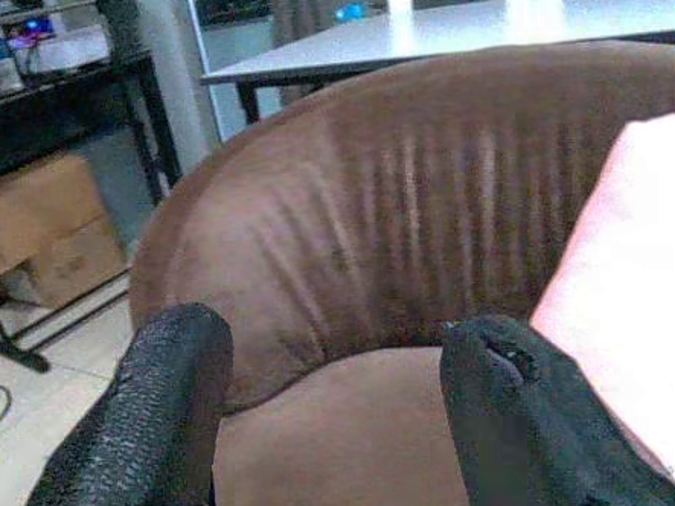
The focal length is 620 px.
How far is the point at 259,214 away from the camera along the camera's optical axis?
825 mm

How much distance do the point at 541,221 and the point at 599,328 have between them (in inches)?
9.67

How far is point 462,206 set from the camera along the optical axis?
83.3cm

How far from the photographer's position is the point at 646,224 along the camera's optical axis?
1.939 feet

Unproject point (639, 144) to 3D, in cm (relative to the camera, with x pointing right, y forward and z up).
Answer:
(30.6, 66.2, 11.0)

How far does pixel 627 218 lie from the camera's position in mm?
611

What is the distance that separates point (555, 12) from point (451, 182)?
0.53 m

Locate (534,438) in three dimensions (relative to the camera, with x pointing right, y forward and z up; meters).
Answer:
(0.022, 0.069, -0.021)

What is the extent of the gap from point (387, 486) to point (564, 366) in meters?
0.59

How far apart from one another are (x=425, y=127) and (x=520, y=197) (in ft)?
0.51

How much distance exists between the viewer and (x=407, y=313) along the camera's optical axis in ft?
2.87

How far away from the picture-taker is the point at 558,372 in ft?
0.25

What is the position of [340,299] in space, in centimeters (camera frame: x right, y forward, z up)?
(0.5, 86.9, -6.6)

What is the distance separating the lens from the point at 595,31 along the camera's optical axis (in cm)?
92.8

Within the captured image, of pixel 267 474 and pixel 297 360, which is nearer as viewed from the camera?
pixel 267 474

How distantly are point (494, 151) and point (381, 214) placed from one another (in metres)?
0.16

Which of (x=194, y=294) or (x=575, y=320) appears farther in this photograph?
(x=194, y=294)

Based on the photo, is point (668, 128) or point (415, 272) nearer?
point (668, 128)

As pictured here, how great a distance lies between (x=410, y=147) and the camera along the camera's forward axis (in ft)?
2.81

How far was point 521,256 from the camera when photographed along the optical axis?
31.90 inches

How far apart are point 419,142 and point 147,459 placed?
0.82 m
